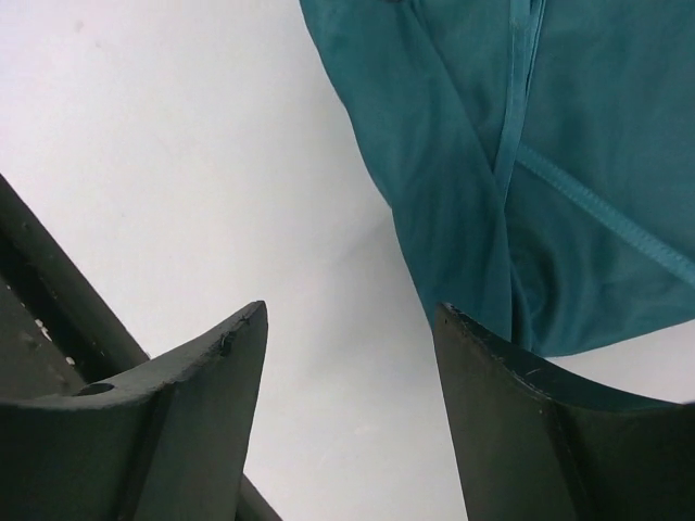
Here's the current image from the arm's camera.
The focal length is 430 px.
Operator: point column 93, row 334 further from lens than the napkin at column 543, row 163
Answer yes or no.
Robot: yes
Operator: From the camera, how far is point column 440, row 85 (mm)? Just the number.
Robot: 195
Operator: How far away from the viewer does point column 483, row 51 sit (mm)? Just the number.
Robot: 202
Operator: how far the napkin at column 543, row 163 from point column 533, row 39
I need it in mm. Just the number.
Robot: 58
